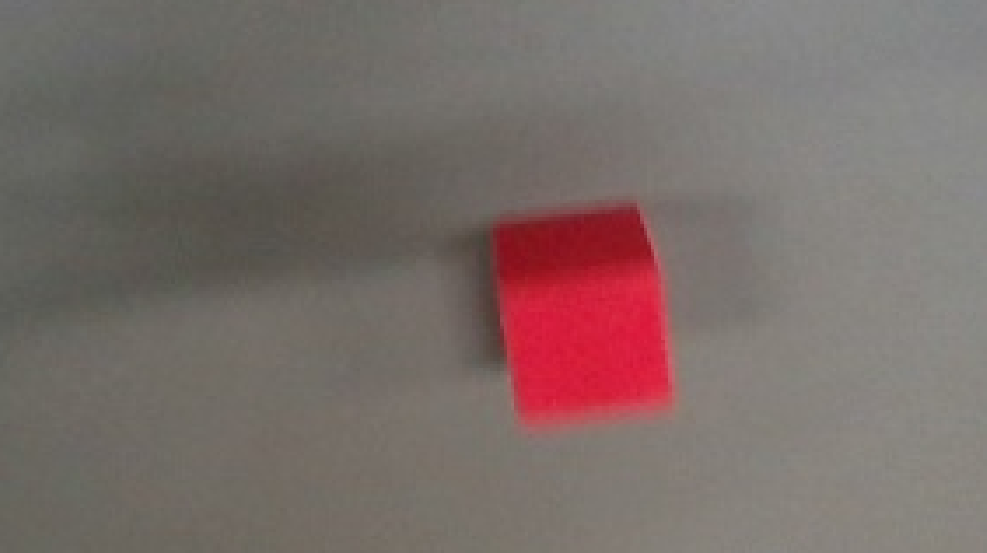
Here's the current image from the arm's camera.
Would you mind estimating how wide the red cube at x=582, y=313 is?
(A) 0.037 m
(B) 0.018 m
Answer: A
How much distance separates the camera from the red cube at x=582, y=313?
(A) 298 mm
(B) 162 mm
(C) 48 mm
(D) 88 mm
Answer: A
